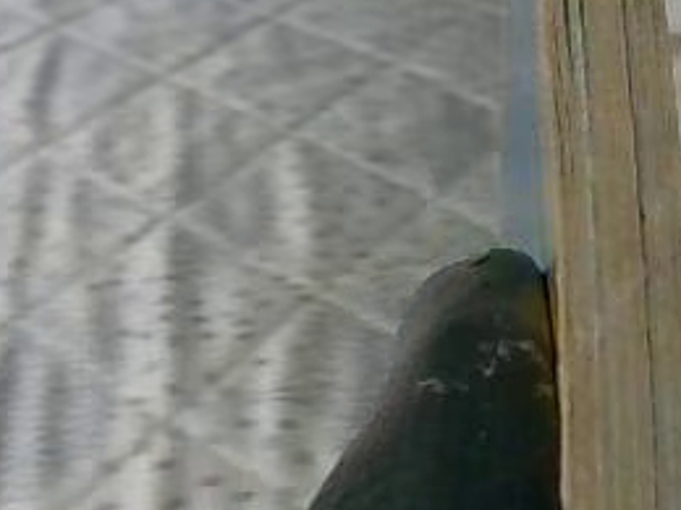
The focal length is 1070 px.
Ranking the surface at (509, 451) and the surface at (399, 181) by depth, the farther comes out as the surface at (399, 181).
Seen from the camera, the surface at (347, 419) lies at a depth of 19 inches.
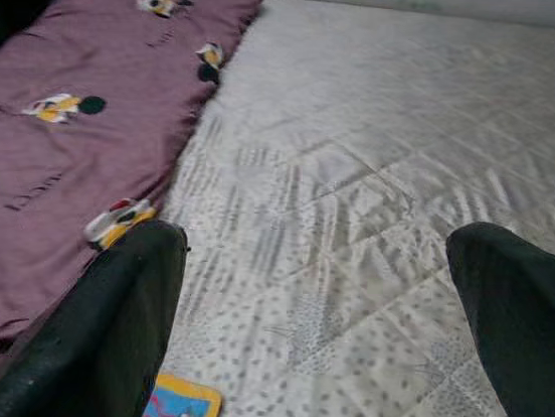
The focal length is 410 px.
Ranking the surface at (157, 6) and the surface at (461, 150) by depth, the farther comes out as the surface at (157, 6).
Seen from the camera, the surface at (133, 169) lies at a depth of 23 inches.
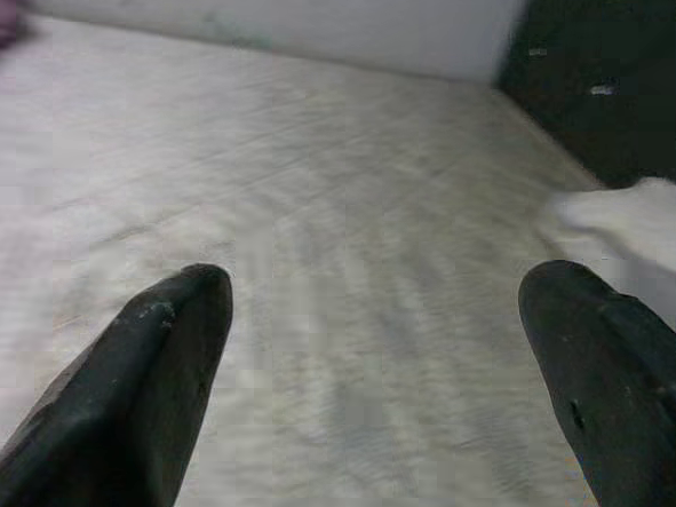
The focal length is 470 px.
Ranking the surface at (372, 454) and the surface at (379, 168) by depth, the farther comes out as the surface at (379, 168).
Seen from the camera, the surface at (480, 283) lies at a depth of 26 inches.
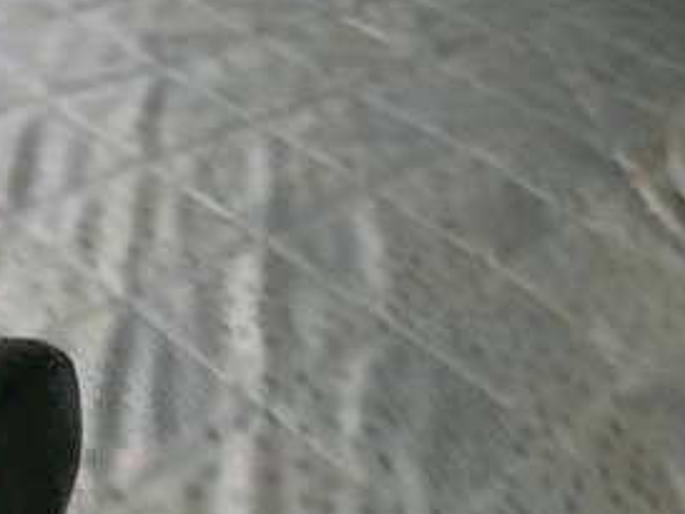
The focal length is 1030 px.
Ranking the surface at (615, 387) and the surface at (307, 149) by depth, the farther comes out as the surface at (307, 149).
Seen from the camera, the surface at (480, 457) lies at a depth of 19 inches.
